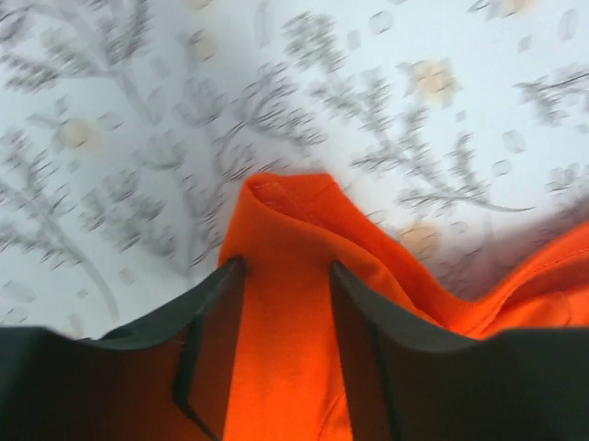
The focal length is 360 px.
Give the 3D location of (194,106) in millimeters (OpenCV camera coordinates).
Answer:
(-33, -42, 129)

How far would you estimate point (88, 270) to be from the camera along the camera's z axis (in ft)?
0.473

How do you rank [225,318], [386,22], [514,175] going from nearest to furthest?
[225,318], [386,22], [514,175]

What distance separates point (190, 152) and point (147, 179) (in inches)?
0.76

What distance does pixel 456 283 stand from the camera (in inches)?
6.62

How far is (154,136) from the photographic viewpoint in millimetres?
131

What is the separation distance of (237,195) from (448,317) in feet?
0.347

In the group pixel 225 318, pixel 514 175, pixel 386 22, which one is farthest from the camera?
pixel 514 175

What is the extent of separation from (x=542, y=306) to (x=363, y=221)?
9.4 centimetres

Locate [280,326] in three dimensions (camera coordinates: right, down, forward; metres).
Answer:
(-0.003, 0.045, 0.157)

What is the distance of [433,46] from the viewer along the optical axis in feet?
0.434

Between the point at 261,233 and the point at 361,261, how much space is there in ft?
0.134

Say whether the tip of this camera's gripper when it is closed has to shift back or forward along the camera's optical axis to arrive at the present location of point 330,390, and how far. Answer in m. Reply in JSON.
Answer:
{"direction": "forward", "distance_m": 0.019}

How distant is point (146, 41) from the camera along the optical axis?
12.0cm

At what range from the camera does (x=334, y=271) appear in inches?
5.00

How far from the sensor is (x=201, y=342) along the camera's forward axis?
0.076 metres

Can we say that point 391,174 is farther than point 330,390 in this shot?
No

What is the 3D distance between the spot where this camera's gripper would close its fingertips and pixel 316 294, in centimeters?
1.9

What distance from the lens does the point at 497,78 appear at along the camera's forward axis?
0.456ft

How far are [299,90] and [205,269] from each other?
0.263 feet

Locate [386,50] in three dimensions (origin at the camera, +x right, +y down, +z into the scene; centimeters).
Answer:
(3.6, -6.4, 13.1)

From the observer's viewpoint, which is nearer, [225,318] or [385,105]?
[225,318]

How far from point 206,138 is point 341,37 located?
61 mm

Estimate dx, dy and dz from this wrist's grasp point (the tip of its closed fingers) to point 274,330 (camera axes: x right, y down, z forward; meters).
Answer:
(-0.004, 0.029, 0.008)

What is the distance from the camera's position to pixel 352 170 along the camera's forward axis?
144 mm

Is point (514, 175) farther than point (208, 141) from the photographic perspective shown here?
Yes

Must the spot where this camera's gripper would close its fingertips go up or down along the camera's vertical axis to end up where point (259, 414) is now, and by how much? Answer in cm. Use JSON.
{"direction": "down", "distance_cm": 7.0}
